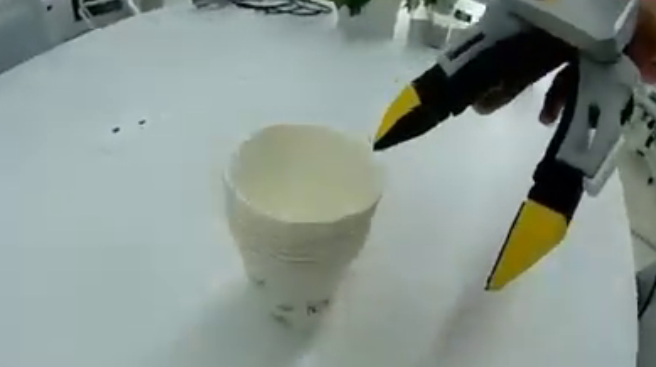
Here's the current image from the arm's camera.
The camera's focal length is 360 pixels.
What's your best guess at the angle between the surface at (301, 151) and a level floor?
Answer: 21 deg
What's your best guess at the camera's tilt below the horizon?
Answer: 40 deg
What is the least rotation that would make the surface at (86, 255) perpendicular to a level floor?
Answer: 90 deg
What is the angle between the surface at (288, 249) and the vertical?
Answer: 0 deg
